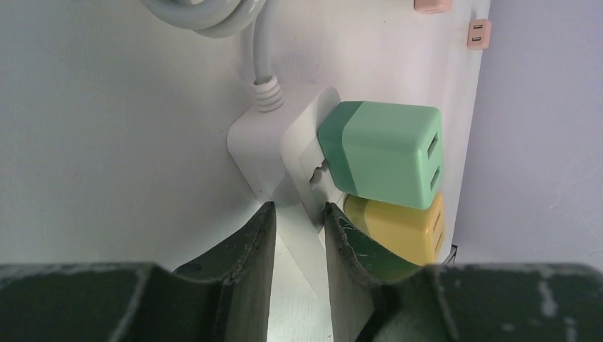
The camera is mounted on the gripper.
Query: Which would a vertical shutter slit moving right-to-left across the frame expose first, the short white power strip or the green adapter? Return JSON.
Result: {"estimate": "the green adapter"}
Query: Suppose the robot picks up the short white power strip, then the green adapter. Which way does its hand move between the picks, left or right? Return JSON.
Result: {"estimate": "right"}
